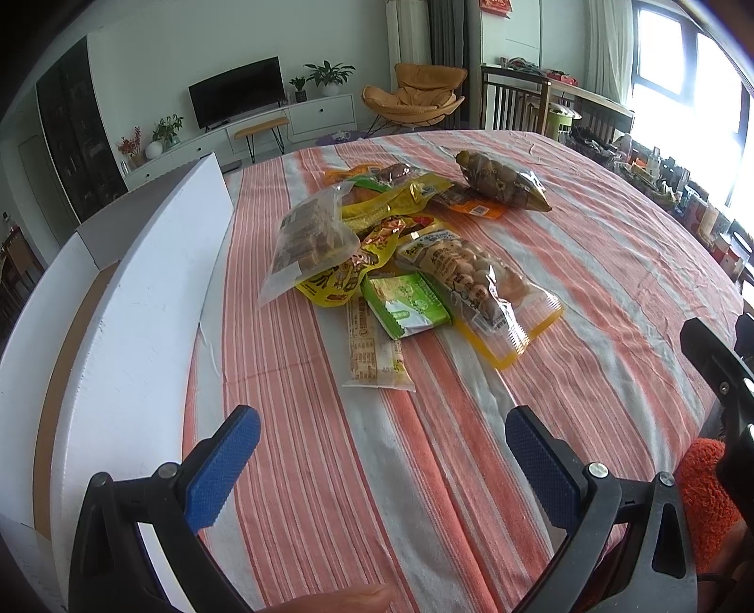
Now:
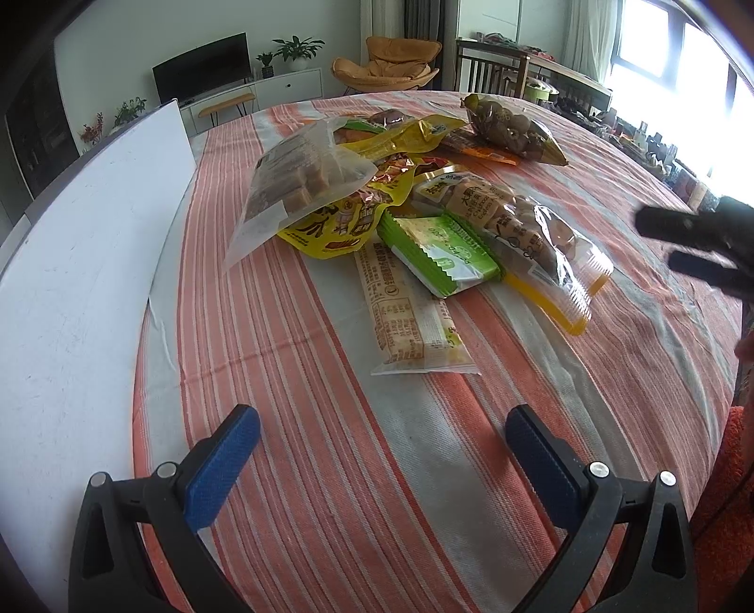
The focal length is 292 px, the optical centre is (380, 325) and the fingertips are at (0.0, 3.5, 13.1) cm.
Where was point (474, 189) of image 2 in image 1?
[441, 251]
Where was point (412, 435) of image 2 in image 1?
[366, 427]
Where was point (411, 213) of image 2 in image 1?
[391, 271]
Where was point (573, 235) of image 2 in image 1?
[523, 285]
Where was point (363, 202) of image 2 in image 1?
[354, 266]
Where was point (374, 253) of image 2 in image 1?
[357, 305]
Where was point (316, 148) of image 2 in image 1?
[324, 218]
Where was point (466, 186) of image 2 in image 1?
[436, 248]
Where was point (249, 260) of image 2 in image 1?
[275, 302]
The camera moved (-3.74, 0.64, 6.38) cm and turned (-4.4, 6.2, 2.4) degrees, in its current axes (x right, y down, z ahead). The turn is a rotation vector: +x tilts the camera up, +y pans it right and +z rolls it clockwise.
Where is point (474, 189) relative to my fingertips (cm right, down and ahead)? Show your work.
In image 1: (441, 251)
Lens distortion: too large to triangulate
Depth ≈ 16.3 cm
Right of the camera ≈ 5.9 cm
Down from the camera ≈ -8.6 cm
Offset = (right, down, depth) − fingertips = (5.9, -8.6, 16.3) − (0.0, 3.5, 13.1) = (5.9, -12.1, 3.2) cm
Between the fingers? no
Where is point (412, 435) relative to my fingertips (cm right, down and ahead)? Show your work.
In image 1: (366, 427)
Lens distortion: small
Corrected for the turn = (366, 427) rotated by (4.4, -6.2, -2.4) degrees = (339, 404)
Shift in x = 339 − 412 = -73 px
Pixels from centre = 339 − 380 = -41 px
Depth = (focal length × move right − pixels from centre × move ahead) ÷ shift = (292 × (-3.74) − (-41) × 6.38) ÷ (-73) = (-1092.08 − (-261.58)) ÷ (-73) = -830.5 ÷ (-73) = 11.4 cm
Right of the camera ≈ 1.3 cm
Down from the camera ≈ 4.5 cm
Offset = (right, down, depth) − fingertips = (1.3, 4.5, 11.4) − (0.0, 3.5, 13.1) = (1.3, 1.0, -1.7) cm
Between the fingers? yes
